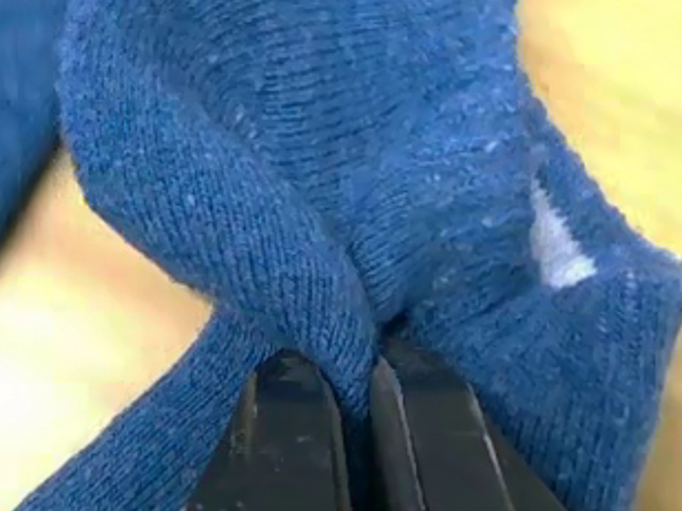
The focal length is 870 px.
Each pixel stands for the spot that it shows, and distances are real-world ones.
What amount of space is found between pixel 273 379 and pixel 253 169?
2.7 centimetres

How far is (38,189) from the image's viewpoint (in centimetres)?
12.2

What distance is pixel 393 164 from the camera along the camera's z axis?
10.9 centimetres

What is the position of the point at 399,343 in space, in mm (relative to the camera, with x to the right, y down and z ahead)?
(6, 10, 97)

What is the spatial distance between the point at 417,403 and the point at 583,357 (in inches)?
1.04

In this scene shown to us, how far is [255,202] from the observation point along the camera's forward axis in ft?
0.32

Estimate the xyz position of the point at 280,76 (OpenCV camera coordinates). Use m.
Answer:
(-0.008, -0.023, 0.110)

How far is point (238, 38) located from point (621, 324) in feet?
0.19

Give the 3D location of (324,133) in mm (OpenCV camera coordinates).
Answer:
(-2, -15, 110)

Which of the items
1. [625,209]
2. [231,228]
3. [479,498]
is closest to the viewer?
[479,498]

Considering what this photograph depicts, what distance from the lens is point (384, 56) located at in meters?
0.11

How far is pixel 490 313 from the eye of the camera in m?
0.10

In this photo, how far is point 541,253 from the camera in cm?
10.8

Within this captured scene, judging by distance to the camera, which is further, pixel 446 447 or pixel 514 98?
pixel 514 98

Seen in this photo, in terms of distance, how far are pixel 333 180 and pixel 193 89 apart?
0.02 m

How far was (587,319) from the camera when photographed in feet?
0.33

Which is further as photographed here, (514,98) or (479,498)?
(514,98)

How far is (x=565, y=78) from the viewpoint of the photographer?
137 millimetres

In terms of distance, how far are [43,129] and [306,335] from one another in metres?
0.05

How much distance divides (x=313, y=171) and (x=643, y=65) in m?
0.06

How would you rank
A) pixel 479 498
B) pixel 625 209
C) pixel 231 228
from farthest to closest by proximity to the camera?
pixel 625 209, pixel 231 228, pixel 479 498

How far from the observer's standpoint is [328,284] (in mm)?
95
